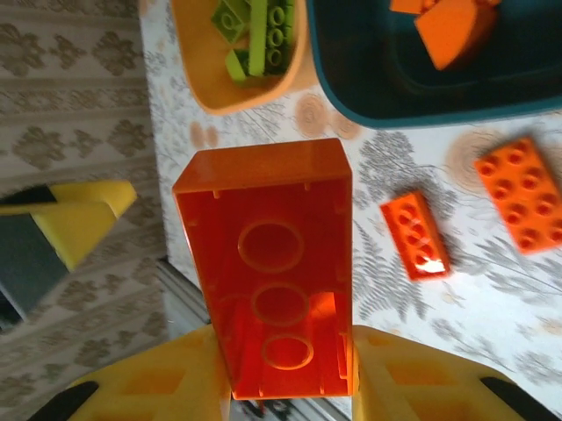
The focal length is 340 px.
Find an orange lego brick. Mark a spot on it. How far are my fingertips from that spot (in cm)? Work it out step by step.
Where the fingertips would meet: pixel (287, 340), depth ≈ 9.3 cm
Orange lego brick: pixel (264, 210), depth ≈ 6.7 cm
Ahead = object depth - fingertip depth = 6.7 - 9.3 = -2.6 cm
Right of the fingertips ≈ -0.5 cm
Down from the fingertips ≈ -3.6 cm
Distance = √(ahead² + right² + down²) = √((-2.6)² + (-0.5)² + (-3.6)²) = 4.5 cm
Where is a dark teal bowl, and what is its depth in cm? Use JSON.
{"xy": [379, 78], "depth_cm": 23.1}
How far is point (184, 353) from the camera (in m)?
0.074
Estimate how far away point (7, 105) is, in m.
0.496
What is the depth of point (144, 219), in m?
0.692
